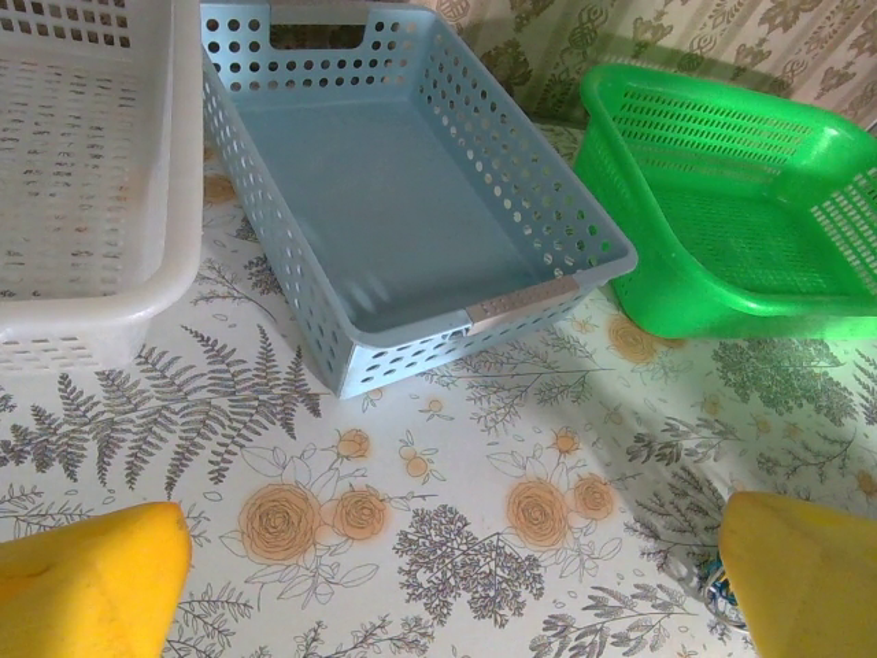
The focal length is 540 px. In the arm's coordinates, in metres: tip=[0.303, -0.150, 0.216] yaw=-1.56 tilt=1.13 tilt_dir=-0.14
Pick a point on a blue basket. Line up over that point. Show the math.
Blue basket: pixel (548, 287)
Spot straight below the gripper: (317, 655)
Gap right in the picture: about 0.096 m
Gap up in the picture: about 0.175 m
Picture right, in the arm's axes = (cos(yaw), sin(yaw)) = (cos(-1.56), sin(-1.56)) = (0.011, -1.000)
Picture up, in the arm's axes = (-sin(yaw), cos(yaw)) = (1.000, 0.011)
Move = gap right * picture right + gap up * picture up = 0.096 * (0.011, -1.000) + 0.175 * (1.000, 0.011) = (0.176, -0.094) m
Goal = tip + move = (0.303, -0.150) + (0.176, -0.094) = (0.479, -0.244) m
Distance to move = sqrt(0.176^2 + (-0.094)^2) = 0.200 m
Lined up to begin with (within 0.02 m)? 0.200 >= 0.02, so no
